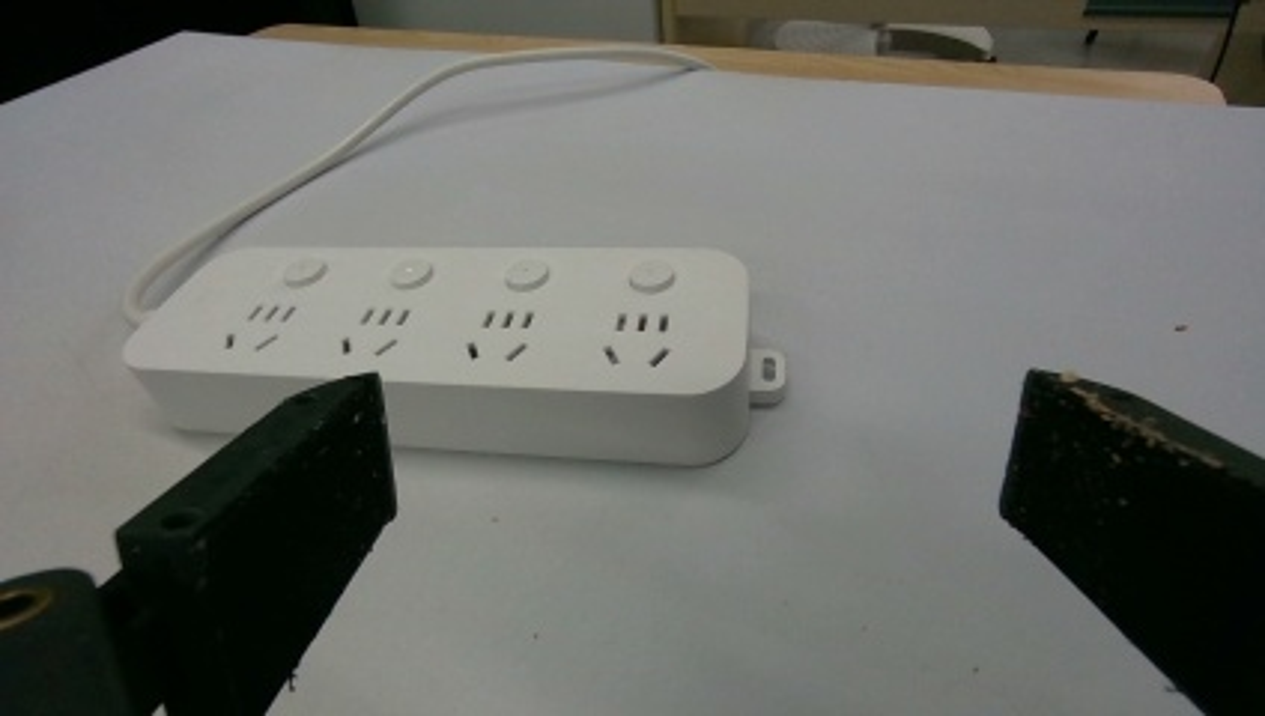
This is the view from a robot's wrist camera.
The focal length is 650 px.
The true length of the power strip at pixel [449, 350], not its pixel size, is 19.7 cm.
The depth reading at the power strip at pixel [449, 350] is 19.5 cm.
